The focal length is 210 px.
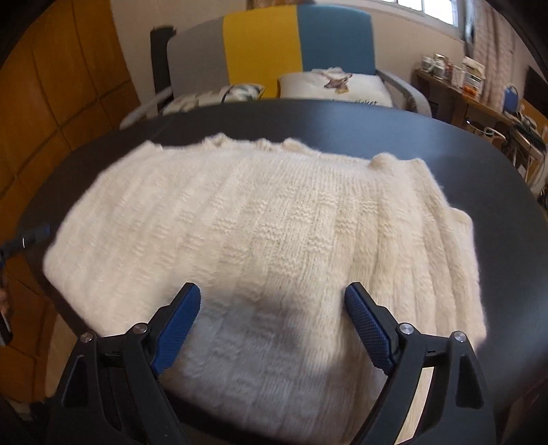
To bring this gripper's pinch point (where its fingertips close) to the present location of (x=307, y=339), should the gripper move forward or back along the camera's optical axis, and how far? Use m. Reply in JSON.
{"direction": "back", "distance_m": 0.022}

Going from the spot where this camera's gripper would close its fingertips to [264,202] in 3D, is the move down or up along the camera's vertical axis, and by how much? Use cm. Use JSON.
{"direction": "up", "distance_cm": 5.8}

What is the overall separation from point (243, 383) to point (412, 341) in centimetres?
9.0

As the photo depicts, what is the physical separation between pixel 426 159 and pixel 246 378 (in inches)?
14.04

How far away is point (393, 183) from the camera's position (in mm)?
172

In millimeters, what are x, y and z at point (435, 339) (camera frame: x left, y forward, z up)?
(-71, 61, -48)

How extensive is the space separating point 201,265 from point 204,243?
0.059 ft

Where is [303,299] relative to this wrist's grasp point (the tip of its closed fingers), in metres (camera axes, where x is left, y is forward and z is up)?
(-0.018, -0.009, -0.006)

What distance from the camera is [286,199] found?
16.8 cm

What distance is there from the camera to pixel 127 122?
718 mm

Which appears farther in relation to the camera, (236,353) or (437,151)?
(437,151)

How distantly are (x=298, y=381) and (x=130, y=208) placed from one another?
0.216 meters

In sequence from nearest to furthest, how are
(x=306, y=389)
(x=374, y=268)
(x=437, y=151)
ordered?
(x=306, y=389) < (x=374, y=268) < (x=437, y=151)

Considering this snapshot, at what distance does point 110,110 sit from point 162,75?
46.5 centimetres

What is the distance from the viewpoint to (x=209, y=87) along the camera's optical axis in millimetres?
968

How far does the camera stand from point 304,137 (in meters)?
0.305

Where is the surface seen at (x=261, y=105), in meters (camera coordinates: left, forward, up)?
(0.023, 0.420, 0.278)

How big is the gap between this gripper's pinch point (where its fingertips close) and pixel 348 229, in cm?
6.7

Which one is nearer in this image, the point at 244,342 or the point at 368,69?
the point at 244,342

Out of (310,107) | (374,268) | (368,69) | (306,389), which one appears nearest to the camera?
(306,389)

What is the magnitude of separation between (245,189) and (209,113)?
1.220ft

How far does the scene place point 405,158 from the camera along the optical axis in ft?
0.831

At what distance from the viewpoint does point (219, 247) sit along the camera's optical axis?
0.149m

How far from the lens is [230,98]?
783mm

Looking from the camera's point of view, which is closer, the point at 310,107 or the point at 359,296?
the point at 359,296

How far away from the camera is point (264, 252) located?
5.58 inches

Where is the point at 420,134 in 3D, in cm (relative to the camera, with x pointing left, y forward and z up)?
(-28.8, 30.3, 18.3)
